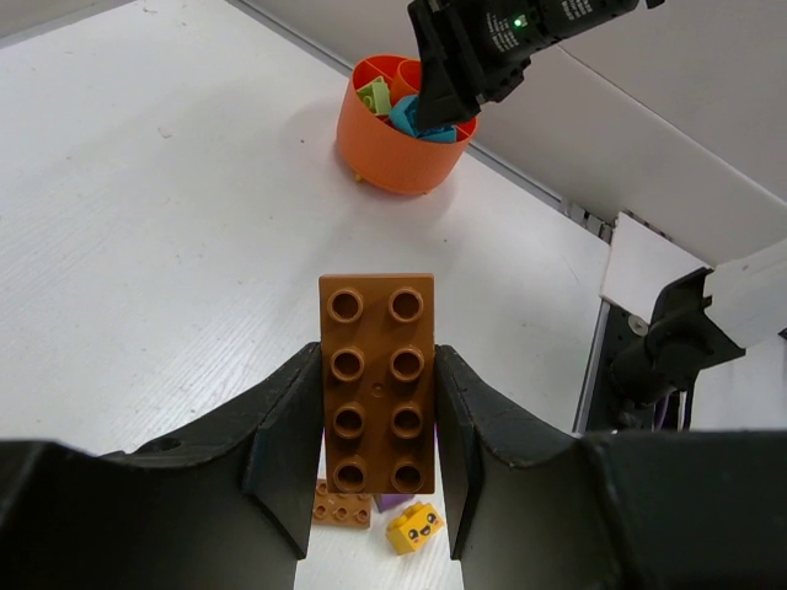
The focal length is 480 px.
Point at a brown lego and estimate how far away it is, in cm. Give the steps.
Location: (375, 316)
Opposite edges: (376, 275), (376, 492)
Span in pixels = 492 - 275 = 217 px
Physical span ≈ 6.2 cm
Distance from the camera = focal length · physical span / span in pixels = 480 · 6.2 / 217 = 13.7 cm
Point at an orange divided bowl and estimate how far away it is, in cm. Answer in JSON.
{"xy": [397, 162], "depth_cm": 50.9}
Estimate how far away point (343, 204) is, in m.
0.534
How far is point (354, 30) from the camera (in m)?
0.699
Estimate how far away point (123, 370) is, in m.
0.363
